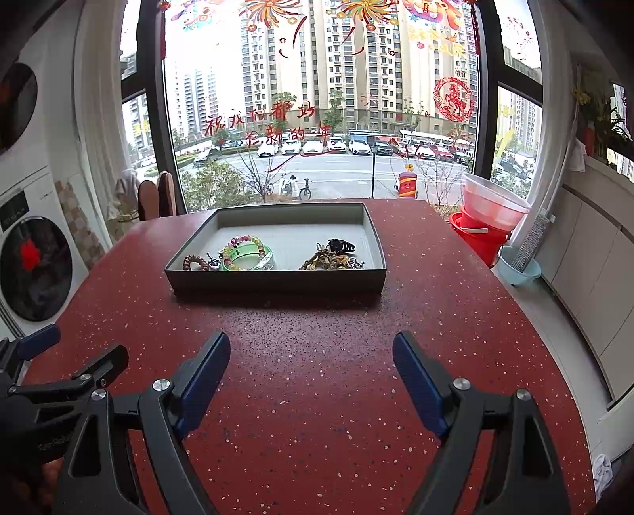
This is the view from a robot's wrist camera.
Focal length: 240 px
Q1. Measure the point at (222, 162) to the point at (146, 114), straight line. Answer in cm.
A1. 57.3 cm.

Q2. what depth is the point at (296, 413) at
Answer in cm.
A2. 17.9 cm.

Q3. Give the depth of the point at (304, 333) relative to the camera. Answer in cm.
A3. 25.0 cm.

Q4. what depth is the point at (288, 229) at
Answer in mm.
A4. 436 mm.

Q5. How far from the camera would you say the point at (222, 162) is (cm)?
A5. 114.7 cm.

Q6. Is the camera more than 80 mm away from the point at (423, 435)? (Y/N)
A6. Y.

